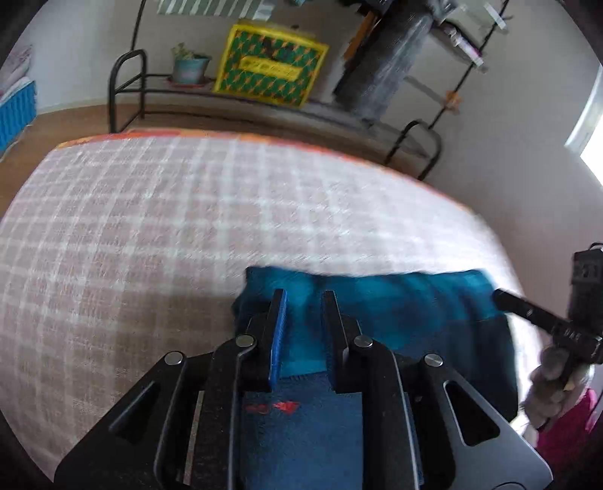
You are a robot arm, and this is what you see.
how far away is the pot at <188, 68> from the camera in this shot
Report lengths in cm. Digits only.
58.4
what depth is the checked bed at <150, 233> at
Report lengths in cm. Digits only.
20.1
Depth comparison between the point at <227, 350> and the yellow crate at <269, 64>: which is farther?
yellow crate at <269, 64>
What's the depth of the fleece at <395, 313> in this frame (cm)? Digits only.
16.5
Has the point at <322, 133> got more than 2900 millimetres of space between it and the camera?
no
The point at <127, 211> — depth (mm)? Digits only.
206
